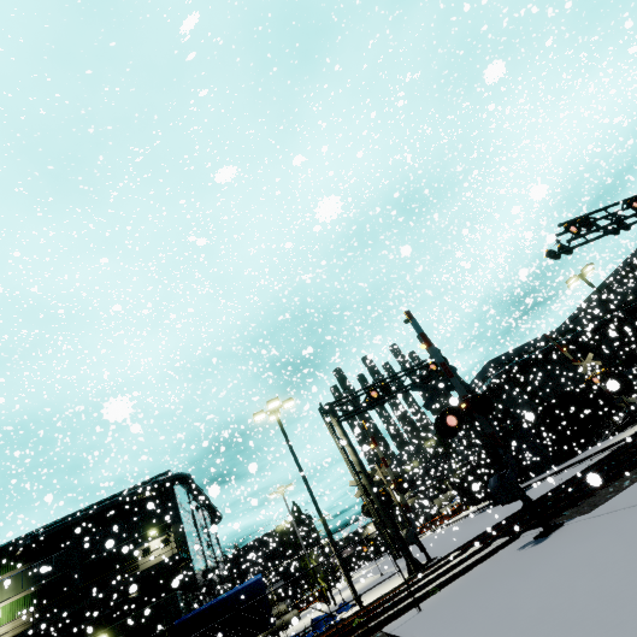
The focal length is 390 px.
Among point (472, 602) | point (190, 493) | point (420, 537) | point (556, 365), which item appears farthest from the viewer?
point (420, 537)

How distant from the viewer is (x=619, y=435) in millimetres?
30811

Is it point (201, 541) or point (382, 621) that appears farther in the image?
point (201, 541)

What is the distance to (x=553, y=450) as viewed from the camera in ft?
128

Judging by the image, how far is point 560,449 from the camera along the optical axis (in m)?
37.3

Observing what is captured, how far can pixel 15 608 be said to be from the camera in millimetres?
29345

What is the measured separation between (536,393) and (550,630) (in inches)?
1574

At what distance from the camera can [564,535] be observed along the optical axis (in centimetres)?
941

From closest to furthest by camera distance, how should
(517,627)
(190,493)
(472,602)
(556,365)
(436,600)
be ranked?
(517,627)
(472,602)
(436,600)
(190,493)
(556,365)

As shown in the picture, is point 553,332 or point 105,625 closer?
point 105,625

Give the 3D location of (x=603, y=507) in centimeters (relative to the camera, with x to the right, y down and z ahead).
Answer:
(795, 526, 1153)

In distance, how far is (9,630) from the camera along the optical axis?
28.6 m

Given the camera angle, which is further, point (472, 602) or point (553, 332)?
point (553, 332)

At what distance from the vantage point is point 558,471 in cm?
3236

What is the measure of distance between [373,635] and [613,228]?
20813 mm

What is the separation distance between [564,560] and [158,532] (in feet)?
112

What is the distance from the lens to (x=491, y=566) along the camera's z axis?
418 inches

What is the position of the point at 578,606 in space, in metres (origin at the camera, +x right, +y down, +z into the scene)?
(3.23, 3.58, 5.19)

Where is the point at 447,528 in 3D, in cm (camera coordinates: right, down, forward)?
(1605, 2627, 5100)

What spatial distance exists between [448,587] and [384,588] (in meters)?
11.2

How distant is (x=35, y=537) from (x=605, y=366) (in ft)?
180

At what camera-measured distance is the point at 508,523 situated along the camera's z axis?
16760mm

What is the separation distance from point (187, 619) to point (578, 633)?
17.8m
